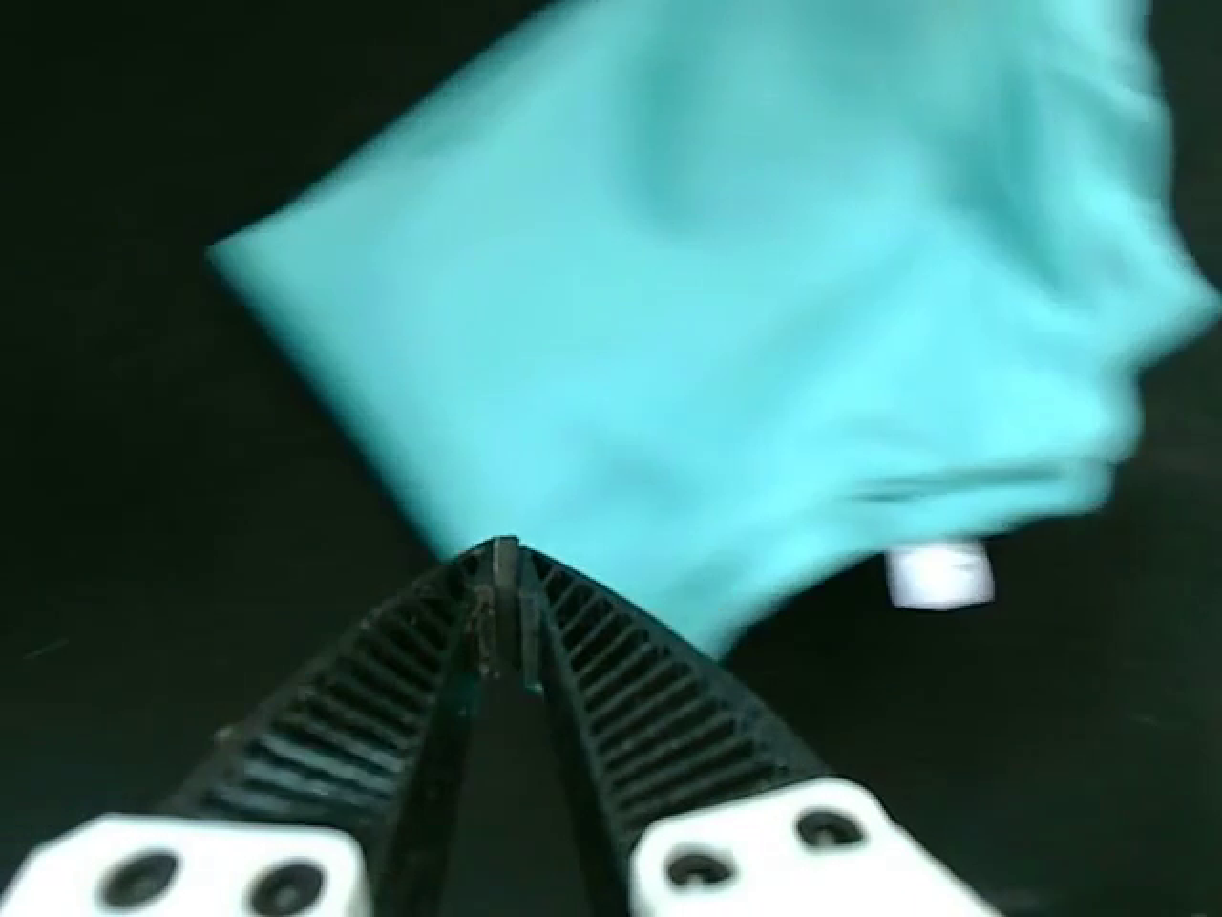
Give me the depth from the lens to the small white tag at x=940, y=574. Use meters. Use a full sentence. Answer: The camera is separated from the small white tag at x=940, y=574 by 0.202 m.
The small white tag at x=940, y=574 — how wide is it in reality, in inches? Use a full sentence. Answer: The physical width of the small white tag at x=940, y=574 comes out to 0.6 in.
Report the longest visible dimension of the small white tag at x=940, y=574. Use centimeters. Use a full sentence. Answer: The longest visible dimension of the small white tag at x=940, y=574 is 2.4 cm.
